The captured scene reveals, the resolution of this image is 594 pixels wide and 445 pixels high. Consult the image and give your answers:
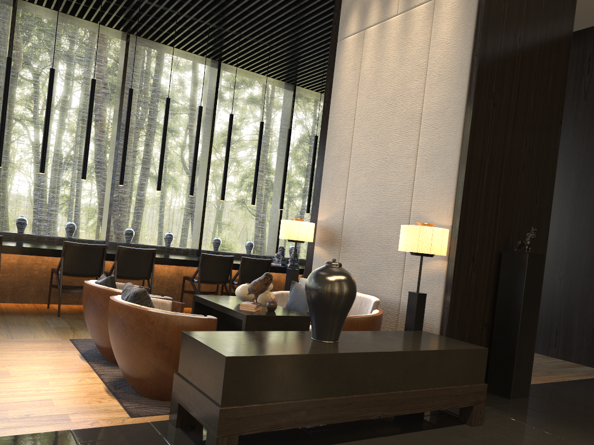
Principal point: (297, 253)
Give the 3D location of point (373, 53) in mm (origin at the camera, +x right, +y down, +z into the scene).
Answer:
(782, -2029, 5221)

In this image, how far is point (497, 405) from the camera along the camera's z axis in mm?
3963

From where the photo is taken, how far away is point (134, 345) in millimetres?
3126

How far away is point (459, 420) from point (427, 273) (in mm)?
1326

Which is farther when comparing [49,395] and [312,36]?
[312,36]

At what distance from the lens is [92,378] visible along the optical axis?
3.54 meters

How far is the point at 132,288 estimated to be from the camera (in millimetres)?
3318

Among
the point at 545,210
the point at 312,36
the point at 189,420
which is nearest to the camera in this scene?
the point at 189,420

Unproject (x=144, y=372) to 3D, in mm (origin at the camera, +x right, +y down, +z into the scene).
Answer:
(-939, 738, 3155)

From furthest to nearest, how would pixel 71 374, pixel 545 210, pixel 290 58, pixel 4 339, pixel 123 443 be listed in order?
pixel 290 58 > pixel 545 210 > pixel 4 339 > pixel 71 374 > pixel 123 443

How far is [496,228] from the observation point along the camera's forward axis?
14.3ft

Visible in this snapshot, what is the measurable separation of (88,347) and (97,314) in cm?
66

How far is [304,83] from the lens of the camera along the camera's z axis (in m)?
9.18

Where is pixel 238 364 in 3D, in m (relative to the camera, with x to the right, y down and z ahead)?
(-0.28, 0.53, 2.42)

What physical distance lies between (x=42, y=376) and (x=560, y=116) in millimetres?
4827

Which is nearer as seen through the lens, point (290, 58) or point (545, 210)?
point (545, 210)

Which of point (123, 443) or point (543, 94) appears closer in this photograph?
point (123, 443)

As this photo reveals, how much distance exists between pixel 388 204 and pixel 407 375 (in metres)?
2.17

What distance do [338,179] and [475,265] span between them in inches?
73.8

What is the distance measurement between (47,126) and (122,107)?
1762 mm

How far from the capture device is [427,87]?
456 centimetres

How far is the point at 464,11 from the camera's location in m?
4.28

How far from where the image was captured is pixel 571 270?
6.38 metres
